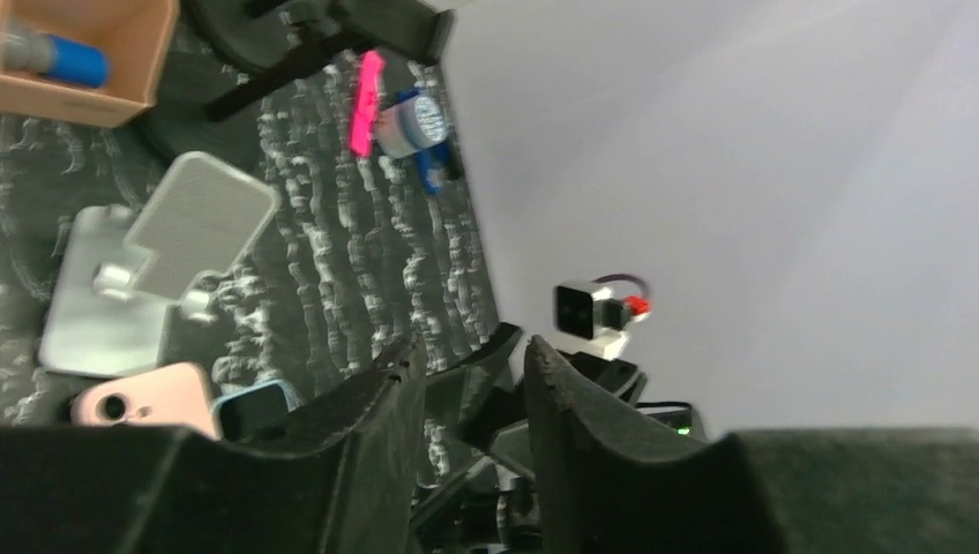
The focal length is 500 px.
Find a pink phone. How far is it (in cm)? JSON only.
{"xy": [161, 397], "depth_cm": 32.5}
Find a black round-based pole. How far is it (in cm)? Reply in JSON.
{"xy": [243, 28], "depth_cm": 46.6}
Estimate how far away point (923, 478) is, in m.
0.03
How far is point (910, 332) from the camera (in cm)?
64.4
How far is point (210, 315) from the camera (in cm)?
39.5
